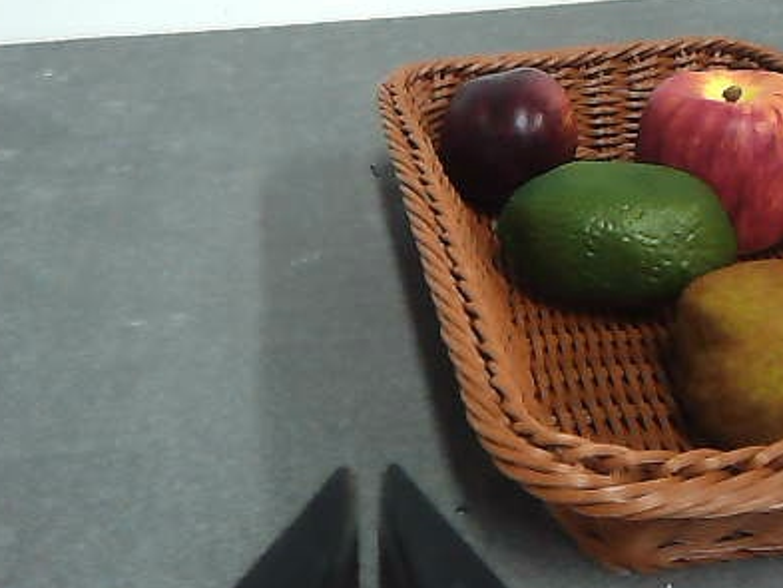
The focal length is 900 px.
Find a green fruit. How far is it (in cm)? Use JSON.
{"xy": [614, 228], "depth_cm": 31.2}
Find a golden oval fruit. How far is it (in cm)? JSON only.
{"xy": [774, 353], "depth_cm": 25.4}
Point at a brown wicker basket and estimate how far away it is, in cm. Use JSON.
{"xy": [594, 457], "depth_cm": 20.9}
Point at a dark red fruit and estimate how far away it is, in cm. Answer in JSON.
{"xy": [509, 128], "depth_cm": 38.0}
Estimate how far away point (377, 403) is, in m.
0.32
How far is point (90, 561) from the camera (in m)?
0.27
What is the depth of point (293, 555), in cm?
9.6
